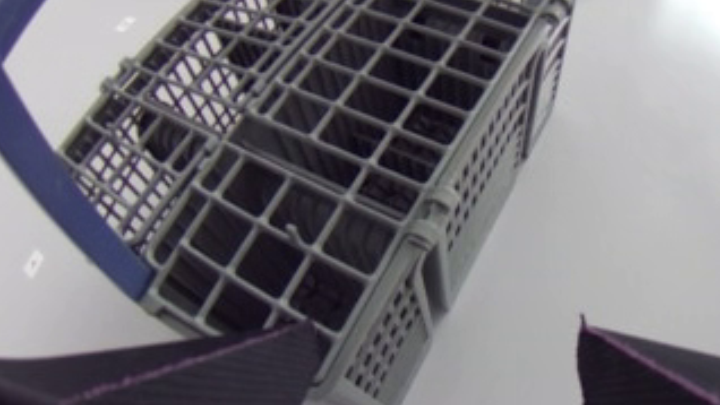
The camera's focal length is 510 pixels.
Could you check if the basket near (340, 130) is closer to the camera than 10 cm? No
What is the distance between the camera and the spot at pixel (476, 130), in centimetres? 14.9 cm
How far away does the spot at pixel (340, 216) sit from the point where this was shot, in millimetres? 145 mm
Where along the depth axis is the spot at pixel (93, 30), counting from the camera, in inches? 17.2 in
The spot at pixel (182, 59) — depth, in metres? 0.195 m
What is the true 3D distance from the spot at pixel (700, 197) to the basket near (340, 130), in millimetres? 216 mm
